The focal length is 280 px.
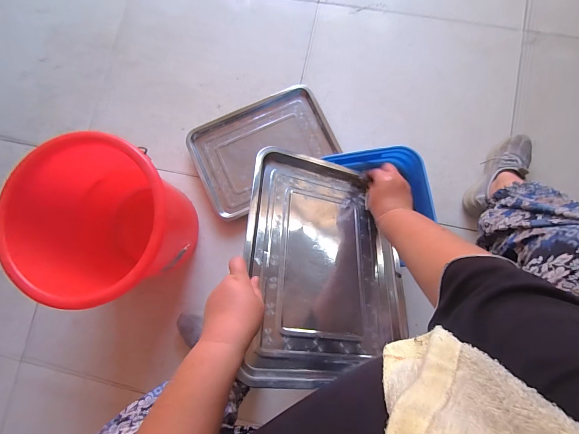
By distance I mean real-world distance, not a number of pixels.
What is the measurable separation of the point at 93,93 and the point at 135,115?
150 millimetres

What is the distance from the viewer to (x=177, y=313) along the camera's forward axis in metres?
0.75

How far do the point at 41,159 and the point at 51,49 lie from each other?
56.2 cm

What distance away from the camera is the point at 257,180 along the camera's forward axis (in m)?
0.49

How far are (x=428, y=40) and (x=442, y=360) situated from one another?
0.94 m

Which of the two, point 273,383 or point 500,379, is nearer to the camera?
point 500,379

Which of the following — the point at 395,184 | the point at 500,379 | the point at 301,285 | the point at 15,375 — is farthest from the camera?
the point at 15,375

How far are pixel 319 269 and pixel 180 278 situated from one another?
0.45 meters

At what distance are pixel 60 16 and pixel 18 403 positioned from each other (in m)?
1.14

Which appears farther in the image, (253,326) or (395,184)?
(395,184)

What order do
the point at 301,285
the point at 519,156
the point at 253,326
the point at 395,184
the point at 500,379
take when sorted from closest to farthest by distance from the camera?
1. the point at 500,379
2. the point at 253,326
3. the point at 301,285
4. the point at 395,184
5. the point at 519,156

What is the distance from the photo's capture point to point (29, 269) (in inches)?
21.38

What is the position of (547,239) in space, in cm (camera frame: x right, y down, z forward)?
(37.7, 3.3, 41.5)

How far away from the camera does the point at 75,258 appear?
0.62m

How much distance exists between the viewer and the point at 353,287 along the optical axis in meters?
0.49

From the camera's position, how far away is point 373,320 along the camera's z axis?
47.4 cm

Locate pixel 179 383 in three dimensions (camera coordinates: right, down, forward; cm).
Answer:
(-11.6, 17.5, 29.8)

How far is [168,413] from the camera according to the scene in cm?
28.3

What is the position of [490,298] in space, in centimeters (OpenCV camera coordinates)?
(18.1, 7.4, 25.5)

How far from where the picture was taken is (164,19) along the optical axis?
2.861 feet

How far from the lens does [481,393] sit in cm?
15.8

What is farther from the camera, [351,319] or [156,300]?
[156,300]

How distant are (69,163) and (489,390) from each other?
0.76m
